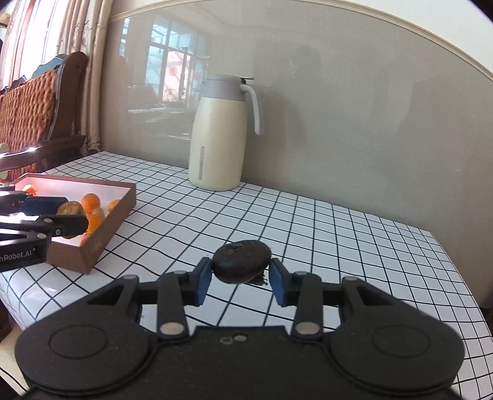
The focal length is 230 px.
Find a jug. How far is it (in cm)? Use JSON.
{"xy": [219, 124], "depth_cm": 47.1}
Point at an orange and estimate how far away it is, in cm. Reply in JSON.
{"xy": [89, 202], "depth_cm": 35.2}
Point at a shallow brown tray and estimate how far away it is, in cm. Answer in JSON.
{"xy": [65, 253], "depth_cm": 22.5}
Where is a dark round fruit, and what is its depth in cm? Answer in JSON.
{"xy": [238, 261], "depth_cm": 13.4}
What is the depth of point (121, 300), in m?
0.07
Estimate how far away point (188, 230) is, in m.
0.38
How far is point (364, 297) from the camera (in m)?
0.08
